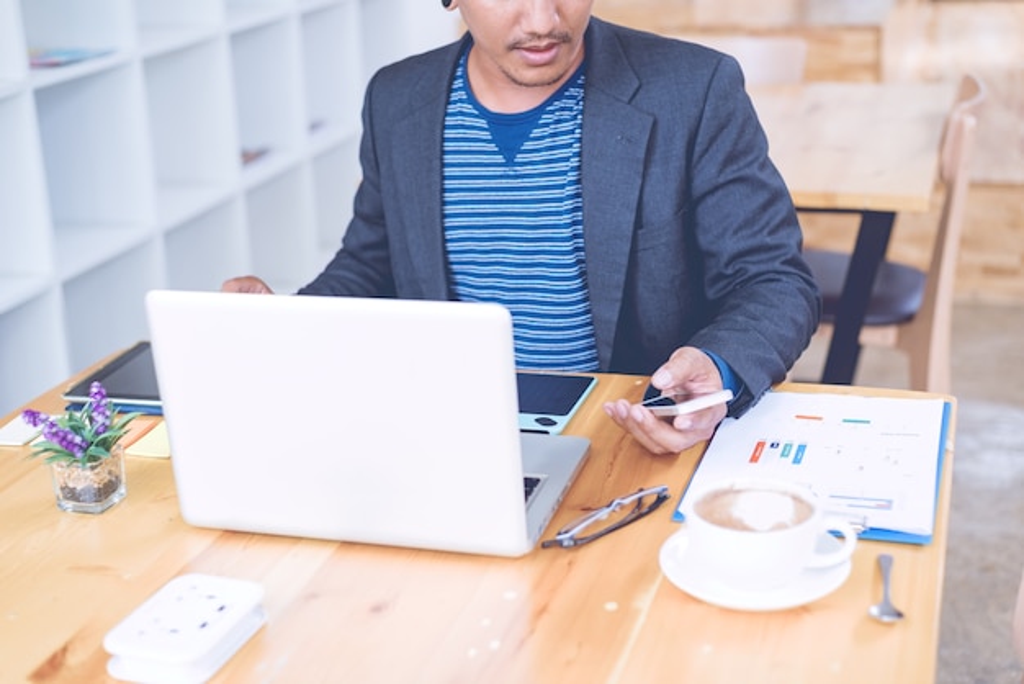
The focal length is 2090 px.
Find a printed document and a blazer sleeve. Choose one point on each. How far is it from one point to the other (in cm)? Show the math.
Printed document: at (839, 457), depth ≈ 186.9 cm
Blazer sleeve: at (748, 243), depth ≈ 221.1 cm
Difference in the image plane ≈ 21.2 cm
Depth difference = 221.1 - 186.9 = 34.2 cm
Distance = √(difference in the image plane² + depth difference²) = √(21.2² + 34.2²) = 40.2 cm
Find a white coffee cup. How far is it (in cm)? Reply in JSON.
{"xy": [761, 534], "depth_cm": 162.2}
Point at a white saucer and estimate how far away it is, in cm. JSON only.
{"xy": [748, 598], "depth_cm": 164.6}
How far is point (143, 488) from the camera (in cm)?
192.1
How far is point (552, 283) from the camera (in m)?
2.33
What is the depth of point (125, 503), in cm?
189.3
